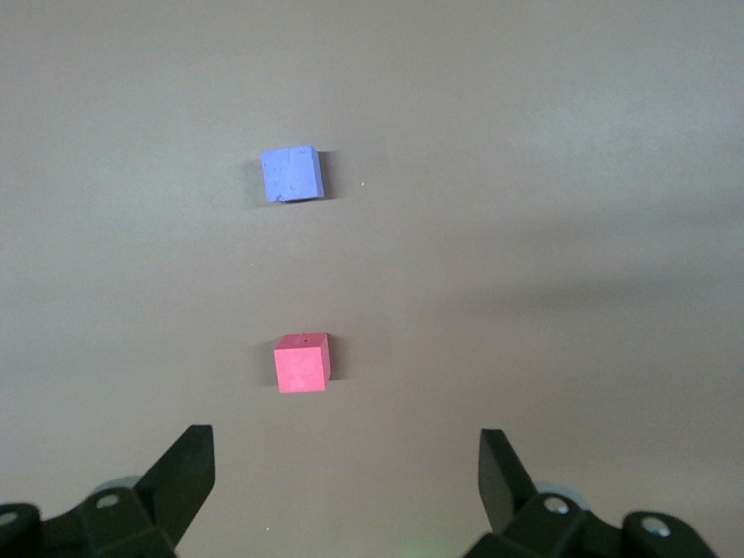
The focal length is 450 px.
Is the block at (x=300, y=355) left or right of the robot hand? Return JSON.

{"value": "left"}

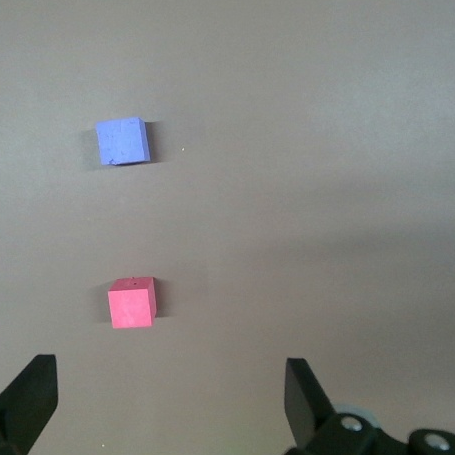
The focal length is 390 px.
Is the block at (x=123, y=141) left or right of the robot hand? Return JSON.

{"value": "left"}

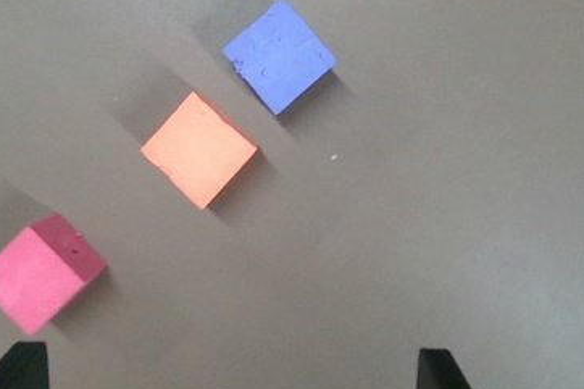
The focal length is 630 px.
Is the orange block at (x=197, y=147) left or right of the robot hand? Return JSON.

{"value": "left"}

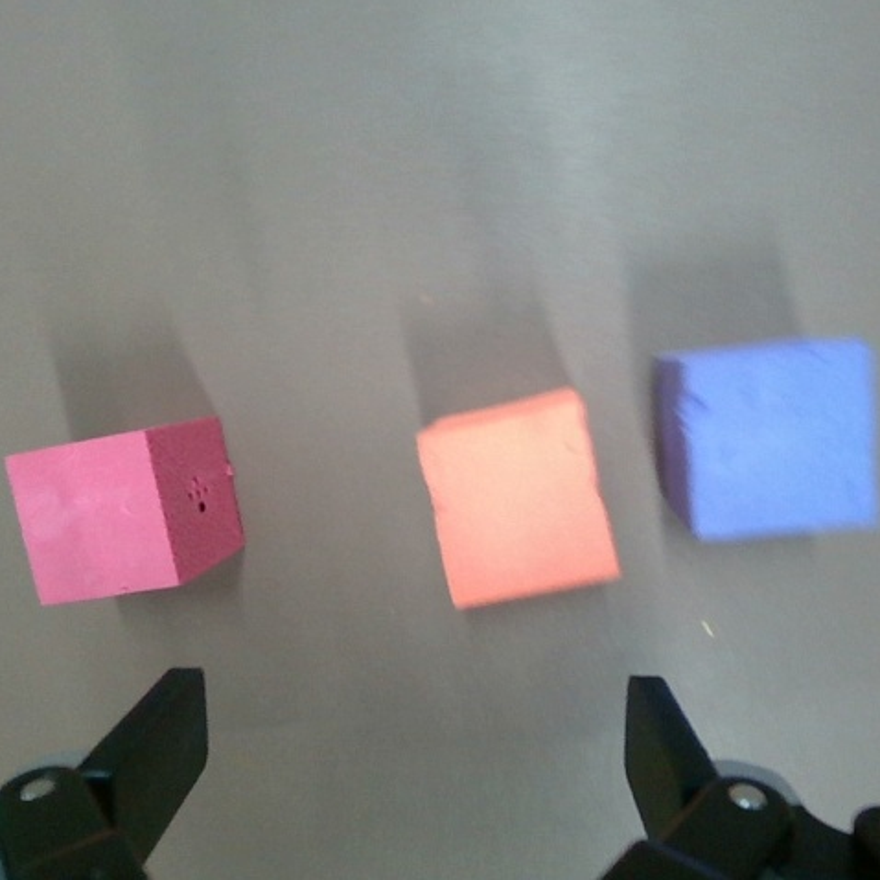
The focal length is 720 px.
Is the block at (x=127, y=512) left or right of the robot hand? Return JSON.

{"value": "left"}

